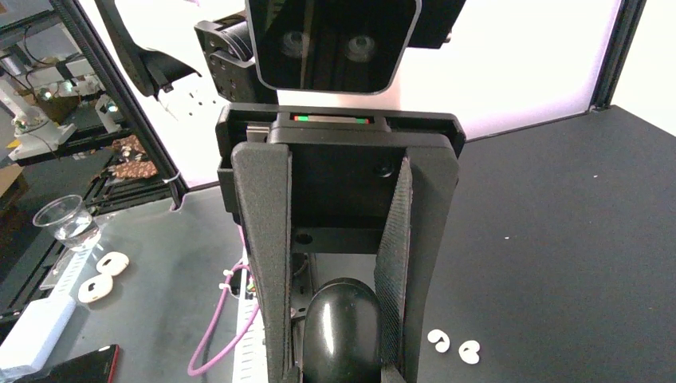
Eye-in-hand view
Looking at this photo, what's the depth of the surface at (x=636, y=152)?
Approximately 0.637 metres.
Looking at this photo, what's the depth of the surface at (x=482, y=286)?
Approximately 0.488 metres.
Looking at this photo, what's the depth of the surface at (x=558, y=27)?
Approximately 0.708 metres.
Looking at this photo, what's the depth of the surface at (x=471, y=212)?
Approximately 0.599 metres.
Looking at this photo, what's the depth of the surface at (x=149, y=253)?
Approximately 0.670 metres.
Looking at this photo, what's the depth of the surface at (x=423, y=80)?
Approximately 0.738 metres.
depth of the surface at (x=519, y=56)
Around 0.735 metres.
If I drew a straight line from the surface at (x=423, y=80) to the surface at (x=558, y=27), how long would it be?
Close to 0.293 metres.
